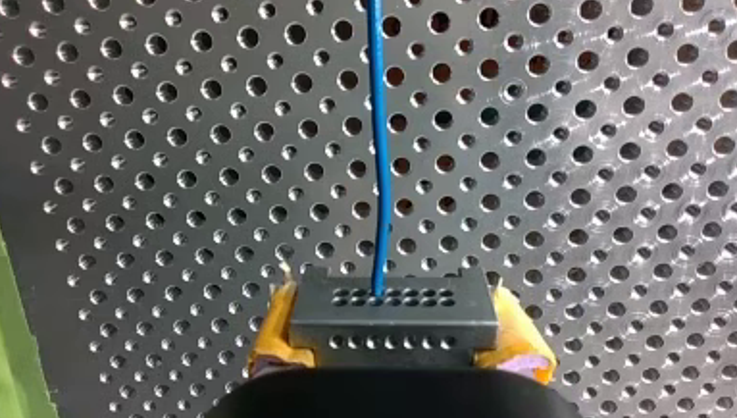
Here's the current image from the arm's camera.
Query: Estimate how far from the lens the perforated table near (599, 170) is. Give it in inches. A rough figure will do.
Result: 10 inches
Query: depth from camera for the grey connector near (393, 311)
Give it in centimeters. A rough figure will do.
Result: 11 centimeters
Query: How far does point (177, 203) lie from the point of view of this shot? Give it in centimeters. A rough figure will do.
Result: 28 centimeters
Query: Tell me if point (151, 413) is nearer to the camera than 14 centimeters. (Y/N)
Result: N
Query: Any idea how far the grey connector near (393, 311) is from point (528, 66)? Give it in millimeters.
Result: 165 millimeters
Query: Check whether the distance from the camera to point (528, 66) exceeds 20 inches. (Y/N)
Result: N
